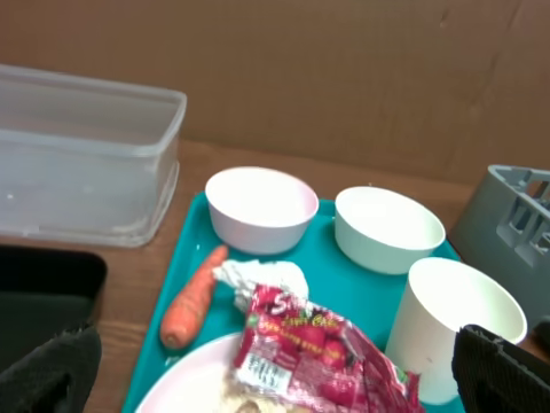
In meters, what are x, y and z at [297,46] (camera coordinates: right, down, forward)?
(0.032, -0.229, 0.533)

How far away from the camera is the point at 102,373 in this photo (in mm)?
250

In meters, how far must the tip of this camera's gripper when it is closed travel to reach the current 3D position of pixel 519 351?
0.054

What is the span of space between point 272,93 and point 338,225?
0.902 ft

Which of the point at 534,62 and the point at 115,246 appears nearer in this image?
the point at 115,246

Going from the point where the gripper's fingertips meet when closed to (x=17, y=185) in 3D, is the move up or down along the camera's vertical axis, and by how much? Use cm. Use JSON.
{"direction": "up", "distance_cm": 5.2}

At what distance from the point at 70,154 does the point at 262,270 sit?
183 mm

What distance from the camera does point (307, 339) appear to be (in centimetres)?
24.2

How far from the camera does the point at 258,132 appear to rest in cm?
60.0

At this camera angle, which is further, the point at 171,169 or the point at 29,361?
the point at 171,169

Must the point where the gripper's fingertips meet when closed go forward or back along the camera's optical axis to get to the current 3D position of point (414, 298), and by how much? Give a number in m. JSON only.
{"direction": "forward", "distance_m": 0.142}

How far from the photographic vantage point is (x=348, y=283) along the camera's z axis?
0.366 metres

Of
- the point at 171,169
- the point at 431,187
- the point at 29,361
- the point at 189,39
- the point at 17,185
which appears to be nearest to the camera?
the point at 29,361

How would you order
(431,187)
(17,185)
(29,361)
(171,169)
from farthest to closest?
(431,187) → (171,169) → (17,185) → (29,361)

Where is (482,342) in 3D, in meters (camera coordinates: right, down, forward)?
(0.047, 0.031, 0.083)

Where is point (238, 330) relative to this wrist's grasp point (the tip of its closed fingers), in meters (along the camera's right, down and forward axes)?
(-0.029, 0.065, 0.200)

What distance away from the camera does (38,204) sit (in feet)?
1.101

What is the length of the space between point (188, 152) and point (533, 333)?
18.88 inches

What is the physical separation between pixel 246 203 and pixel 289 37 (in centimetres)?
26.1

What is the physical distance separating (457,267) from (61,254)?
11.67 inches

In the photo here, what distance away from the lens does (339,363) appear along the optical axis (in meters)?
0.241

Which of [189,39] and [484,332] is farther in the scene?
[189,39]

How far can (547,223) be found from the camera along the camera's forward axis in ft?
1.132

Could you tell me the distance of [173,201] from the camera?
44.2 centimetres

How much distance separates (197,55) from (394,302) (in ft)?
1.402

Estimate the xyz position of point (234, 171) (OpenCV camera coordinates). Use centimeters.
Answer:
(-4.5, -3.9, 41.7)

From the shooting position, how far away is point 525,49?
1.754 feet
